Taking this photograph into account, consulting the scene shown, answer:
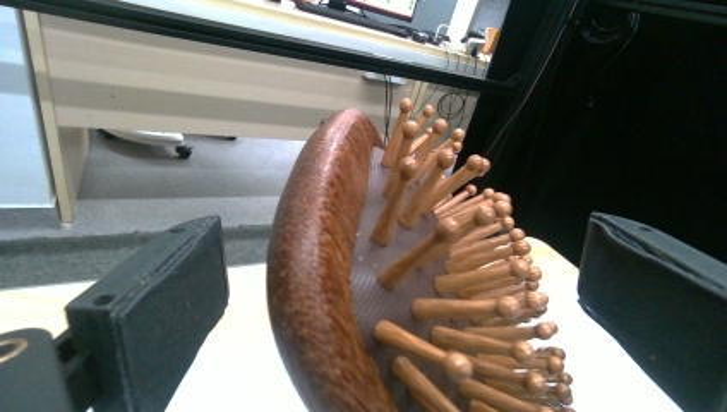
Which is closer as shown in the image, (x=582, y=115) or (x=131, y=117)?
(x=131, y=117)

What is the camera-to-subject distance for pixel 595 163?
1245 mm

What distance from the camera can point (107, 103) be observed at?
1.047 m

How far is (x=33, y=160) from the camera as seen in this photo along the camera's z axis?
1.011 metres

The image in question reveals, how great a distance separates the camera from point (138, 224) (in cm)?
122.8

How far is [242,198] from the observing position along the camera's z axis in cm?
151.8

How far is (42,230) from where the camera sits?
1.102m

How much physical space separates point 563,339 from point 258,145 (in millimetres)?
1833

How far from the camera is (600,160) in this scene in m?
1.231

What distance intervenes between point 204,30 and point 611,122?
121.9 cm

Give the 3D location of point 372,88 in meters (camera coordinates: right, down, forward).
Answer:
(0.036, -0.426, 1.360)

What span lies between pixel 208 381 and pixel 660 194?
1.307 m

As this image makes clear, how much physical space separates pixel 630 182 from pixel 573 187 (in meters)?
0.180

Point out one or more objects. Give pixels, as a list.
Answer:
- wooden pins (455, 258)

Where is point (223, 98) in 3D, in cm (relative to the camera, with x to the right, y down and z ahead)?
(-44.1, -33.5, 116.9)

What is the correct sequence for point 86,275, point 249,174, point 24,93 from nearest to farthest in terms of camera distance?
point 24,93 → point 86,275 → point 249,174

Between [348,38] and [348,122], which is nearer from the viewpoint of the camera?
[348,122]

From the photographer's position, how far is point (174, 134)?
64.35 inches
